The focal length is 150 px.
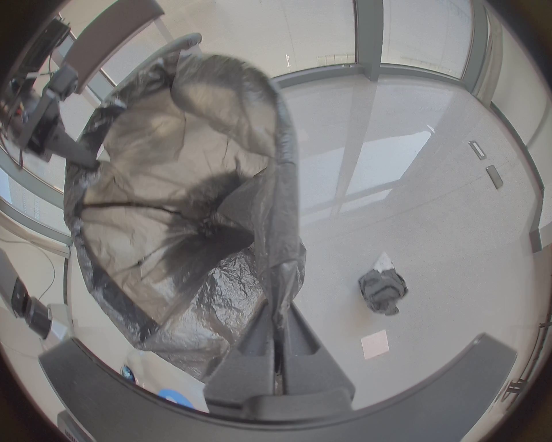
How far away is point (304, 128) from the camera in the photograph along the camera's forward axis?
0.556 meters

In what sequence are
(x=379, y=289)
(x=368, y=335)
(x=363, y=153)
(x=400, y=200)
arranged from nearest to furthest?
(x=379, y=289)
(x=368, y=335)
(x=400, y=200)
(x=363, y=153)

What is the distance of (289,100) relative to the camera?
0.661m

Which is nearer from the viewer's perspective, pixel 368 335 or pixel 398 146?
pixel 368 335

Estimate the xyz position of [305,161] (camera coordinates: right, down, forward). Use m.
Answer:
(0.106, -0.211, 0.497)

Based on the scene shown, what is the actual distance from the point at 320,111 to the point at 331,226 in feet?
1.802

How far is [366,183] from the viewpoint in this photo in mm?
417

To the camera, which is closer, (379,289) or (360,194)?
(379,289)

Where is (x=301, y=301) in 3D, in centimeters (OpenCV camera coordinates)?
(6.8, 21.1, 35.8)

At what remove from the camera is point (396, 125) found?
0.458 m

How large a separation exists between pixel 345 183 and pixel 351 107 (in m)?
0.453

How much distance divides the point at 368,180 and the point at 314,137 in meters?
0.267

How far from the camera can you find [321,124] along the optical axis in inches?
21.39

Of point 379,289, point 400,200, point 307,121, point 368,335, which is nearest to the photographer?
point 379,289

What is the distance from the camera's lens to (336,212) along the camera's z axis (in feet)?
1.355

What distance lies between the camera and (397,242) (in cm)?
33.9

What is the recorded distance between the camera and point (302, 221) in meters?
0.432

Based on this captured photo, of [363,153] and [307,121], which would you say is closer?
[363,153]

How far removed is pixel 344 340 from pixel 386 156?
59.2cm

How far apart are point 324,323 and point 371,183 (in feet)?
1.407

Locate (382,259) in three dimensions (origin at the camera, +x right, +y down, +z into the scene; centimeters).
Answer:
(28.4, 10.1, 33.8)

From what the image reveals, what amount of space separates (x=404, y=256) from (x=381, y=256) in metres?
0.071

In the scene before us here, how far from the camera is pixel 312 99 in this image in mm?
622
